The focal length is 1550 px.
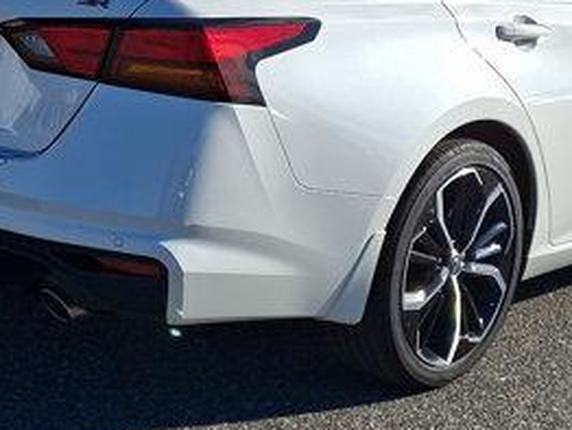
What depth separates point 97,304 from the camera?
3.78m

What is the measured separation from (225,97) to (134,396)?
1.05 metres

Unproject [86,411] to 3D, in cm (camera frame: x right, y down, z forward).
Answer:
(-53, 52, 420)

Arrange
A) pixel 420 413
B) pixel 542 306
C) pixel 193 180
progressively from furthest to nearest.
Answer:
pixel 542 306, pixel 420 413, pixel 193 180

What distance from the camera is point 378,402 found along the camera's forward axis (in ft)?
14.5

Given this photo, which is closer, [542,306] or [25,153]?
[25,153]

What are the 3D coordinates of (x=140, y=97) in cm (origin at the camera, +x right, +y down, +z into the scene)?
(-35, -28, 368)

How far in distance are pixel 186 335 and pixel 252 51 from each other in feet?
4.43

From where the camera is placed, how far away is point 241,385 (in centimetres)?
449

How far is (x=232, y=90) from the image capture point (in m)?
3.70

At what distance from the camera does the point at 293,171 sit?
151 inches

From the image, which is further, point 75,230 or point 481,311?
point 481,311

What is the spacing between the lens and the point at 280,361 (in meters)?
4.71

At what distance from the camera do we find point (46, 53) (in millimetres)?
3743

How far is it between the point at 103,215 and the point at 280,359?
3.91ft

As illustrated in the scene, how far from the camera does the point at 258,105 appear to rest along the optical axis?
12.3 ft

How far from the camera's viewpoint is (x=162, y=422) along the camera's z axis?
4.17 metres

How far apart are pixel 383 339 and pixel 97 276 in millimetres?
907

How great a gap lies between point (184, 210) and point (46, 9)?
1.95 ft

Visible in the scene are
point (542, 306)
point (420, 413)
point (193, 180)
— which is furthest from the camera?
point (542, 306)

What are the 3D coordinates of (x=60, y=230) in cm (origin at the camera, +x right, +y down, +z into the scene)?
(-54, 4, 373)

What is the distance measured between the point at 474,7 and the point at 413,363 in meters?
1.03
